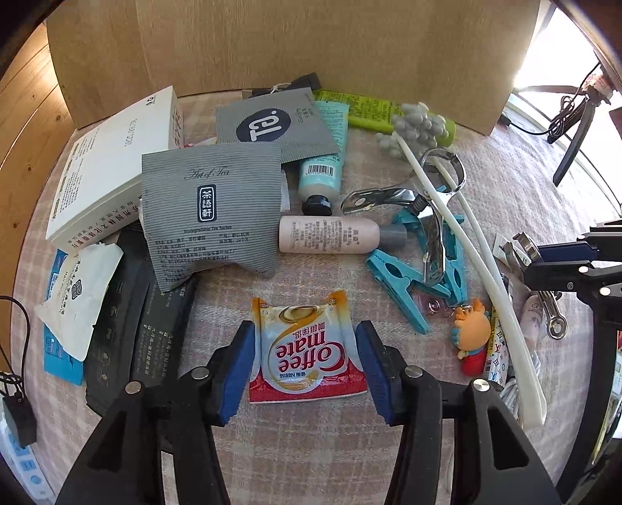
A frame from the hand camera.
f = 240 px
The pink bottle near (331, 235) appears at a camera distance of 4.8 inches.
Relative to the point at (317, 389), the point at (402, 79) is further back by 1.9 inches.
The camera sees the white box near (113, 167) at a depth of 4.2 inches.
